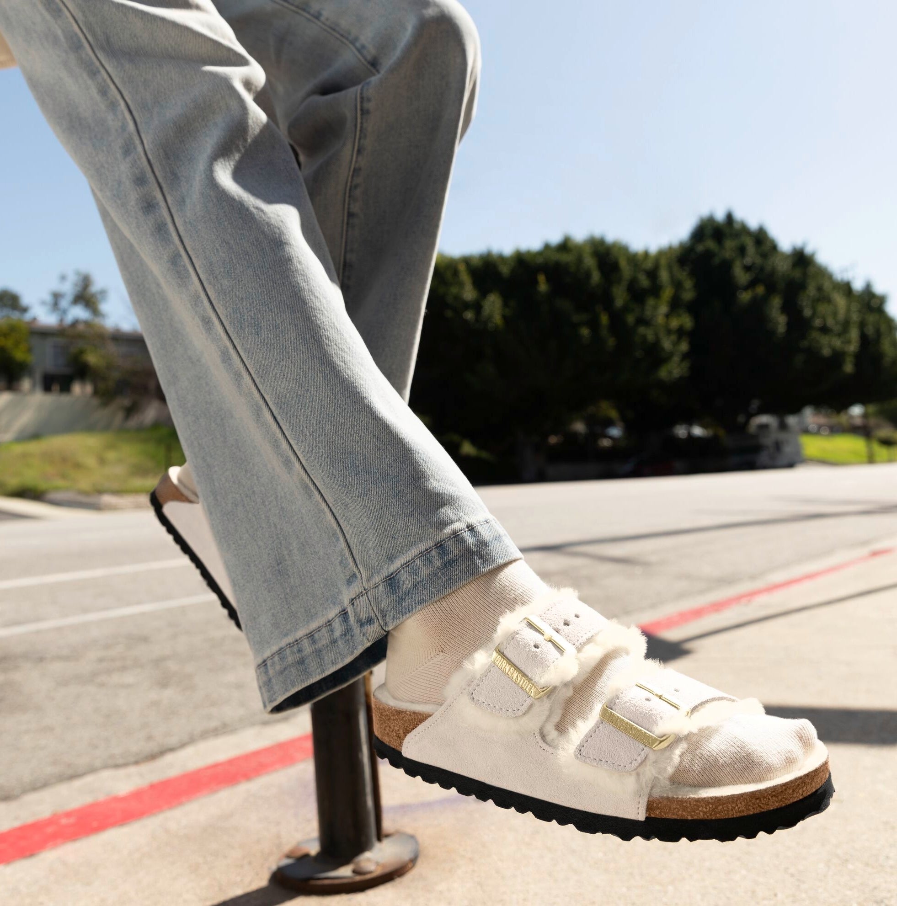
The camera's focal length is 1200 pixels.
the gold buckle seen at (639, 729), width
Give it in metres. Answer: 0.033 m
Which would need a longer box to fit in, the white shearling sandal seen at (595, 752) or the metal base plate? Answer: the white shearling sandal
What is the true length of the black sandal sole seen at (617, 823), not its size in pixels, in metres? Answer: 0.238 m
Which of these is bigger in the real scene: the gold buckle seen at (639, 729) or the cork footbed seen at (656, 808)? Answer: the cork footbed
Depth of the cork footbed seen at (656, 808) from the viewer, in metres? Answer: 0.623 m
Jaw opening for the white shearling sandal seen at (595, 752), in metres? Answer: 0.109 m
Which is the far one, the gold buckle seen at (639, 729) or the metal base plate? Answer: the metal base plate
